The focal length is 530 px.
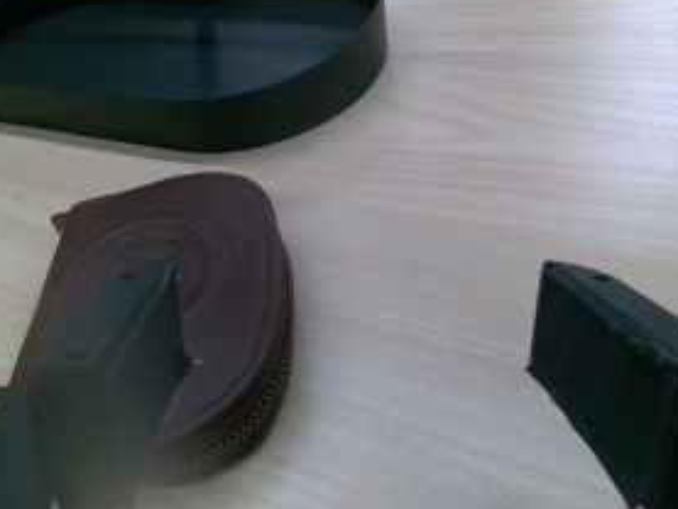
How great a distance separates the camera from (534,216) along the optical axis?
0.197 metres

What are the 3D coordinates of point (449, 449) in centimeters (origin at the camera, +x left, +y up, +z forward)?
(-3.0, -5.4, 14.8)

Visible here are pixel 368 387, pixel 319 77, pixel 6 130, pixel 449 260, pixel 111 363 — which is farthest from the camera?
pixel 6 130

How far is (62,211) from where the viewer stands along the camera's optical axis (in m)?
0.237

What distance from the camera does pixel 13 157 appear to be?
27.1 cm

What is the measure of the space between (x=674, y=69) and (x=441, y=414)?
19.0 cm

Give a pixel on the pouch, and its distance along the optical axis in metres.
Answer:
(211, 241), 0.175 metres

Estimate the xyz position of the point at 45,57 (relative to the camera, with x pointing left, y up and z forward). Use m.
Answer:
(0.193, 0.130, 0.339)

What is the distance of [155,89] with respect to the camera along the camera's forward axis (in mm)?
290

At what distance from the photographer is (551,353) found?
3.72 inches

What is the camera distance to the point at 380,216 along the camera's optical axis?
0.207 meters

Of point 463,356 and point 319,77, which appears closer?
point 463,356

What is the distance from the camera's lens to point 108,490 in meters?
0.070

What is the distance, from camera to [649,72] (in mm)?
239

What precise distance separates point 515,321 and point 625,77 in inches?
5.49

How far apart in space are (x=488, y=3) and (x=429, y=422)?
24.1 centimetres

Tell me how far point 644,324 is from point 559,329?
0.056ft

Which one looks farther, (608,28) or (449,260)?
(608,28)
